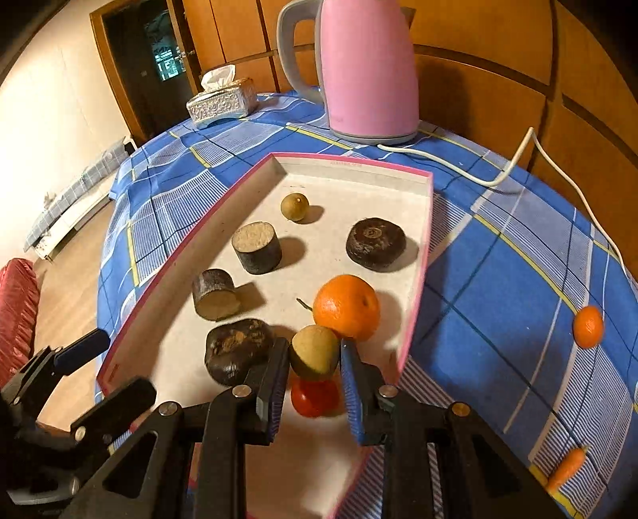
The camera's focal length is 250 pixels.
i need the depth for pixel (239, 355)
Answer: 4.9 inches.
What's the camera depth reading for pixel (201, 319)?
Answer: 7.0 inches.
How much is the distance from pixel (496, 140) to pixel (301, 413)?
Answer: 18.5 inches.
Distance of pixel (482, 210) from the lens?
Answer: 8.2 inches.
